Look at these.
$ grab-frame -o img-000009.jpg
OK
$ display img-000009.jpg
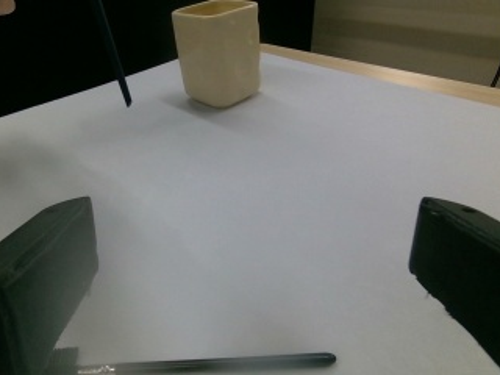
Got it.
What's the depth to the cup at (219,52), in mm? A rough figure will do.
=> In this image, the depth of the cup at (219,52) is roughly 378 mm.
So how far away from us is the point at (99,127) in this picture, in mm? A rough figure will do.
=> The camera sees the point at (99,127) at a depth of 416 mm.
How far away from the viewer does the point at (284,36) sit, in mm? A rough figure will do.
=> The point at (284,36) has a depth from the camera of 1305 mm.
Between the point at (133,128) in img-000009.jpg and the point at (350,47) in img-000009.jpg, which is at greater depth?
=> Between the point at (133,128) in img-000009.jpg and the point at (350,47) in img-000009.jpg, the object deeper in the scene is the point at (350,47) in img-000009.jpg.
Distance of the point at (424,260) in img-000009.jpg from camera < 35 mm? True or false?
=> False
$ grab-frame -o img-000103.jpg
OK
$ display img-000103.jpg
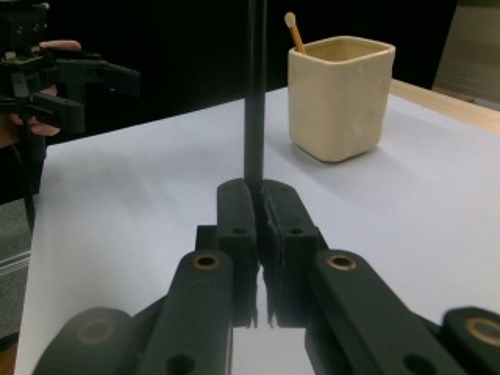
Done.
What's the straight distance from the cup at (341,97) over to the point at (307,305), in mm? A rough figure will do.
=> The straight-line distance between the cup at (341,97) and the point at (307,305) is 283 mm.
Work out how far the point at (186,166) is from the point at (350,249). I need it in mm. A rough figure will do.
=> From the point at (186,166) to the point at (350,249) it is 211 mm.
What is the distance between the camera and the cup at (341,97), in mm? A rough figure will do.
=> As far as I can tell, the cup at (341,97) is 326 mm from the camera.
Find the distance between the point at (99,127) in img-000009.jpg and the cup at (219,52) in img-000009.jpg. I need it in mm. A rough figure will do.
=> The segment joining the point at (99,127) in img-000009.jpg and the cup at (219,52) in img-000009.jpg has a length of 178 mm.
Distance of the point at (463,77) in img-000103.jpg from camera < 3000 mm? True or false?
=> True
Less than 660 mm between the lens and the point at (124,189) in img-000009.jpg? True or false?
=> True
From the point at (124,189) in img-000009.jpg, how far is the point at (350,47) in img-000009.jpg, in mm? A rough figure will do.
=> The distance from the point at (124,189) in img-000009.jpg to the point at (350,47) in img-000009.jpg is 1513 mm.
